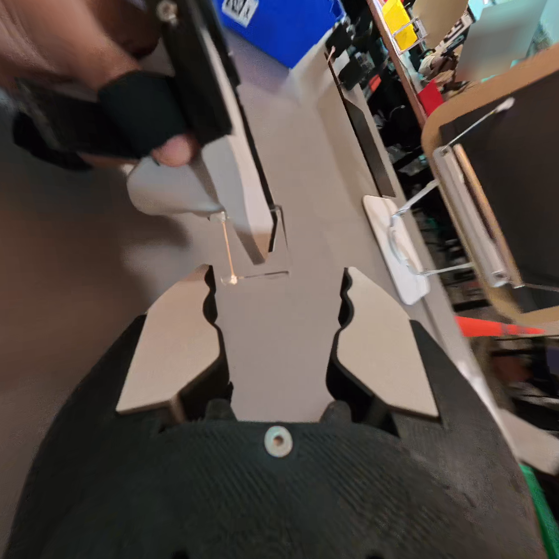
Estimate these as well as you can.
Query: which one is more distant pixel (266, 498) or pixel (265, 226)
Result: Pixel (265, 226)
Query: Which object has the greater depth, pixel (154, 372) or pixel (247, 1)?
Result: Pixel (247, 1)
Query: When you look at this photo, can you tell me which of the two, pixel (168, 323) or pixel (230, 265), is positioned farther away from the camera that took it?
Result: Pixel (230, 265)
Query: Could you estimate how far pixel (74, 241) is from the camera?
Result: 5.8 inches
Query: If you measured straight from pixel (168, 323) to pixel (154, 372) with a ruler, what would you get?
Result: 0.8 inches
